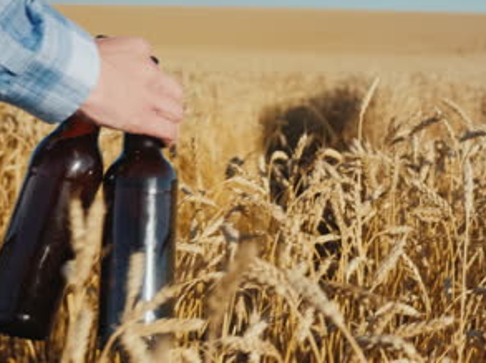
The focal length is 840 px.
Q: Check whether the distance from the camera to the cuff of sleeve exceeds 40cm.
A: Yes
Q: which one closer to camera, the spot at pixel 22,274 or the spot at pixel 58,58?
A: The nearer one is the spot at pixel 58,58.
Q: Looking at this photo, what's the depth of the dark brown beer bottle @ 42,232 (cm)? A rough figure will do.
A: I'd estimate 84cm.
